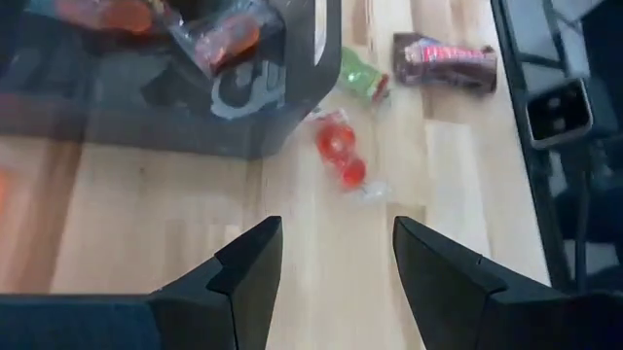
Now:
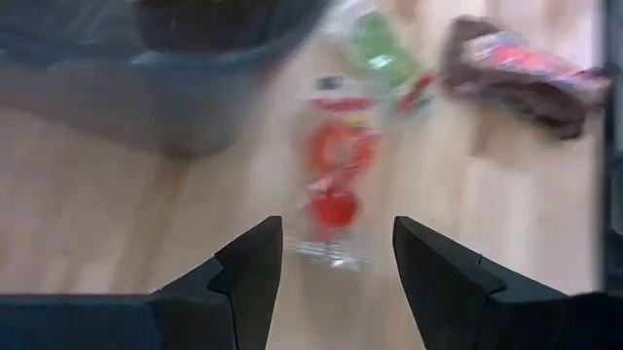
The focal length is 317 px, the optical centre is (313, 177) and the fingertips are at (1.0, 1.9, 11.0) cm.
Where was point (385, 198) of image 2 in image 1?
[378, 159]
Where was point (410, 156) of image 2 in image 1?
[386, 129]
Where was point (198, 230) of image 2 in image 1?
[277, 198]
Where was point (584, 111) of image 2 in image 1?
[488, 74]
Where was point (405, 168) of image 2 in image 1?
[385, 138]
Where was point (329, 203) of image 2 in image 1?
[344, 170]
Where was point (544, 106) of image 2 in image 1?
[463, 77]
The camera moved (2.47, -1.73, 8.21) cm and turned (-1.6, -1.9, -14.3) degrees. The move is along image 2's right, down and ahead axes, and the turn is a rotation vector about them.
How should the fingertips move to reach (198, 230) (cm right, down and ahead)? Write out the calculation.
Match in image 1: (277, 198)
Lens distortion: small
Without the rotation = (277, 198) rotated by (1.6, 1.9, 14.3) degrees = (285, 181)
Disparity in x = 285 - 198 = 87 px
Pixels from centre = 285 - 313 = -28 px
Depth = (focal length * move right - pixels from centre * move ahead) / disparity = (317 * 2.47 - (-28) * 8.21) / 87 = (782.99 - (-229.88)) / 87 = 1012.87 / 87 = 11.6 cm
Right of the camera = (x - centre x) * depth / focal length = (198 - 313) * 11.6 / 317 = -4.2 cm
Down from the camera = (y - centre y) * depth / focal length = (230 - 177) * 11.6 / 317 = 1.9 cm
From the fingertips = (right, down, depth) - fingertips = (-4.2, 1.9, 11.6) - (1.0, 1.9, 11.0) = (-5.2, 0.0, 0.6) cm
If I closed now, would that point be between the fingertips? no
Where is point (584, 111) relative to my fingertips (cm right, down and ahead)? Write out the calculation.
Match in image 1: (488, 74)
Lens distortion: small
Without the rotation = (488, 74) rotated by (1.6, 1.9, 14.3) degrees = (525, 111)
Disparity in x = 525 - 584 = -59 px
Pixels from centre = 525 - 313 = 212 px
Depth = (focal length * move right - pixels from centre * move ahead) / disparity = (317 * 2.47 - 212 * 8.21) / (-59) = (782.99 - 1740.52) / (-59) = -957.53 / (-59) = 16.2 cm
Right of the camera: about 14.1 cm
Down from the camera: about -3.5 cm
From the fingertips = (right, down, depth) - fingertips = (14.1, -3.5, 16.2) - (1.0, 1.9, 11.0) = (13.1, -5.4, 5.2) cm
If I closed now, would that point be between the fingertips? no
